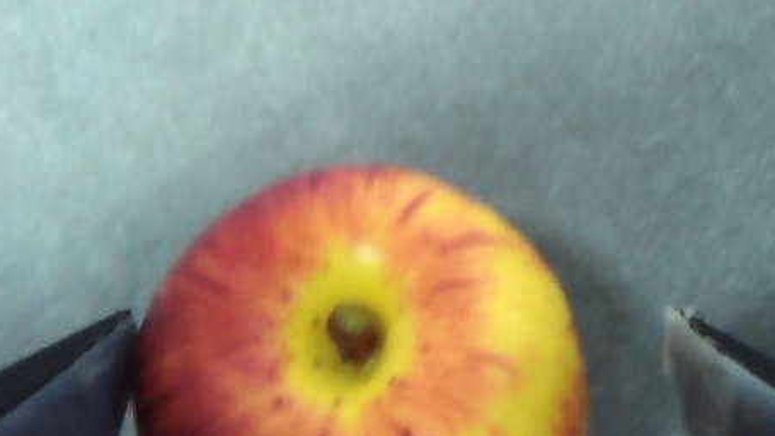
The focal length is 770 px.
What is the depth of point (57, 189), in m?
0.20
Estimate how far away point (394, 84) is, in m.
0.19
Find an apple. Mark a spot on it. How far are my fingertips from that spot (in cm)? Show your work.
Where the fingertips would meet: pixel (411, 331), depth ≈ 13.4 cm
Apple: pixel (358, 368), depth ≈ 11.3 cm
Forward = object depth − fingertip depth = 11.3 − 13.4 = -2.1 cm
Right of the fingertips ≈ -0.8 cm
Down from the fingertips ≈ 0.1 cm
Total distance = √(forward² + right² + down²) = √((-2.1)² + (-0.8)² + 0.1²) = 2.2 cm
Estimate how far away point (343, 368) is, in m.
0.11
